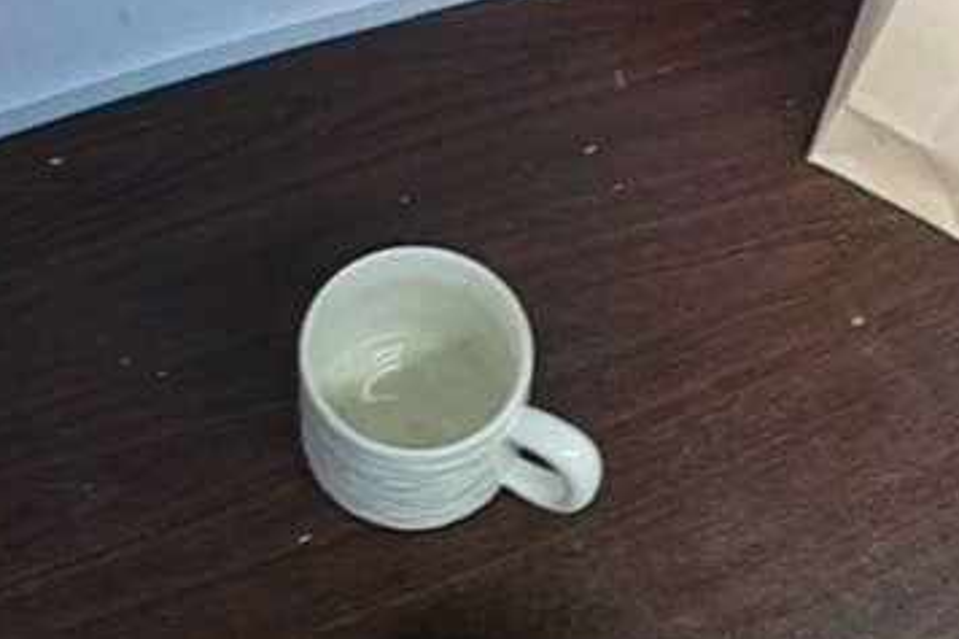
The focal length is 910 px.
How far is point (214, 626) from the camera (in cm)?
37.3
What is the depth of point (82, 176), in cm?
50.3
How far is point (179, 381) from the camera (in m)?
0.436
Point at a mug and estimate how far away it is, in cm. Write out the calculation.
Location: (418, 389)
Opposite edges: (427, 246), (459, 522)
Size in the image = √((459 - 427)² + (522 - 246)²) = 278 px
Actual size ≈ 11.9 cm
Depth = focal length × actual size / size in the image = 910 × 11.9 / 278 = 39.0 cm
